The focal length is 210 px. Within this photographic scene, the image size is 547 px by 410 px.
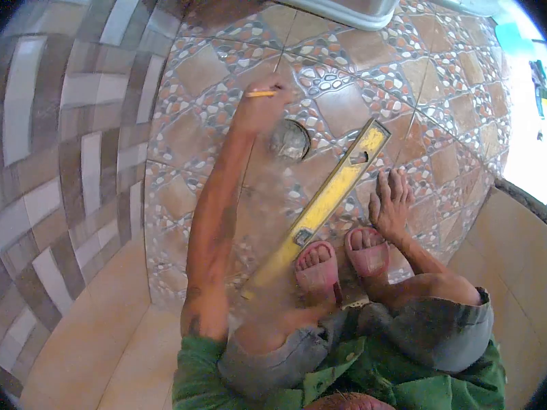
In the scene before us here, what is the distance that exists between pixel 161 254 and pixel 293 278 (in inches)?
15.54

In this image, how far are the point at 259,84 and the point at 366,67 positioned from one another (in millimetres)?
223

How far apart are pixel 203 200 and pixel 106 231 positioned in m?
0.257

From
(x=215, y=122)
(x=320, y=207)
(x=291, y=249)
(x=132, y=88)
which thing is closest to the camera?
(x=132, y=88)

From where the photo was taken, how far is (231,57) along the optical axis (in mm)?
334

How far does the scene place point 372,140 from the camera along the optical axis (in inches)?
14.75

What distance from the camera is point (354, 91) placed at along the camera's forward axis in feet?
1.146

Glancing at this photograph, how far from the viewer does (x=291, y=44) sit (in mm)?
316

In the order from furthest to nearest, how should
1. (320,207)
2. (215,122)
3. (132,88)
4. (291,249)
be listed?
(291,249) > (320,207) > (215,122) > (132,88)

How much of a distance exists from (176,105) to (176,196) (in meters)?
0.217

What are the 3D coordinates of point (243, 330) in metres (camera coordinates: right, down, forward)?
(-0.105, 0.441, 0.638)

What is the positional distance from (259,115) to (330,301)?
525 mm

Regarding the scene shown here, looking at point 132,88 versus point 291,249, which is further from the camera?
point 291,249

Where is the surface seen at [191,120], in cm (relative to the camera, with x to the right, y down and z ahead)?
(-17.2, -18.0, 39.6)

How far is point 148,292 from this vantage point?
63.6 cm

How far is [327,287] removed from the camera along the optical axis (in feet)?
1.758

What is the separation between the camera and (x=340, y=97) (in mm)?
358

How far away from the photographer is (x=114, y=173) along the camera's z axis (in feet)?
1.067

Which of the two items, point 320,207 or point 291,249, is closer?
point 320,207

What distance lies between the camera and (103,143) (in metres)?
0.263

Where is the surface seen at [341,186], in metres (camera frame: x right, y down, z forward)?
(0.141, -0.038, 0.421)

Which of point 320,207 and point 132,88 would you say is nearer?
point 132,88

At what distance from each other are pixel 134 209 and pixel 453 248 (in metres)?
0.969
